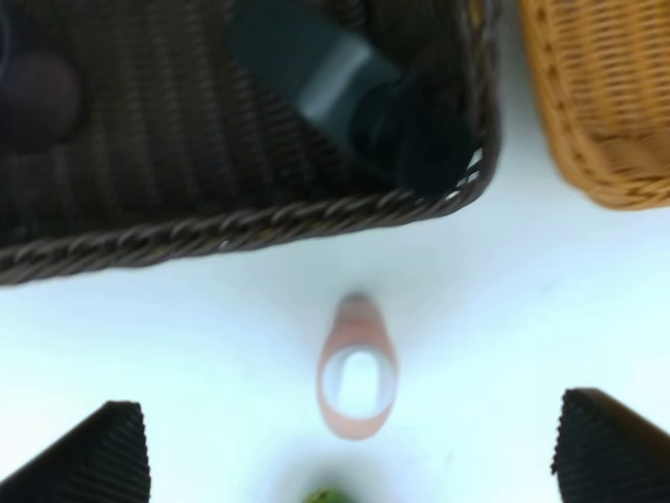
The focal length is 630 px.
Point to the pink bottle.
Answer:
(358, 369)

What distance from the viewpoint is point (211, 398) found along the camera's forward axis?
337mm

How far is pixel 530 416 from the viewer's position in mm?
332

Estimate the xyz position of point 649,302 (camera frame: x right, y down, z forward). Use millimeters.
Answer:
(164, 29, 334)

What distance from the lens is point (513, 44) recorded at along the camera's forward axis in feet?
1.119

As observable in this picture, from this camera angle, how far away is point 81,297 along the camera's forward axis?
13.44 inches

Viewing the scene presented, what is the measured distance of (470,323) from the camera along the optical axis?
336mm

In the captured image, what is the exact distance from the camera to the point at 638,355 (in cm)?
33.3

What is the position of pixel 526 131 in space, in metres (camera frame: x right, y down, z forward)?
(0.102, -0.061, 0.340)

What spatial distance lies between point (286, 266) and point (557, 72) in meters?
0.161

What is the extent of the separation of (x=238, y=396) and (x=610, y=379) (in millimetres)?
194

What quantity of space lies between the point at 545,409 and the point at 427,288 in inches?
3.40

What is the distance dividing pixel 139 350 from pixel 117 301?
29 mm

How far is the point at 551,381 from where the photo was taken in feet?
1.093

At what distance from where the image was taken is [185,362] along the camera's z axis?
13.33 inches
